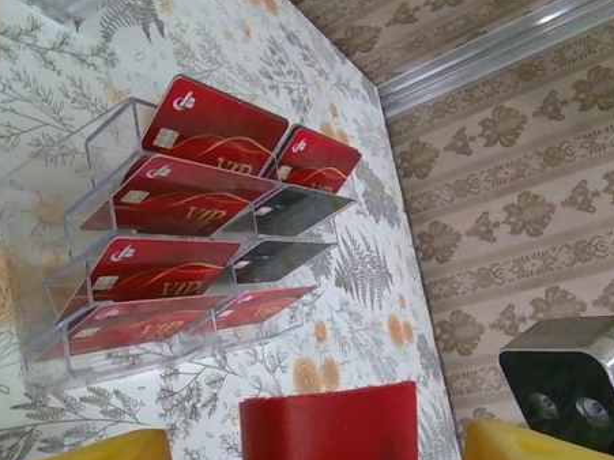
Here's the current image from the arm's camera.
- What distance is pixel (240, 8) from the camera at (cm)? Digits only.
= 52.9
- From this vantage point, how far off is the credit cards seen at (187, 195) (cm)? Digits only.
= 24.7
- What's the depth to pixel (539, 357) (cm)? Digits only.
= 16.4
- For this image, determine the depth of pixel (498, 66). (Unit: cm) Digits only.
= 80.8
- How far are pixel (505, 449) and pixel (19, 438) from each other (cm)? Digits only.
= 22.0
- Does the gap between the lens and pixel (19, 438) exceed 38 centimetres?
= no
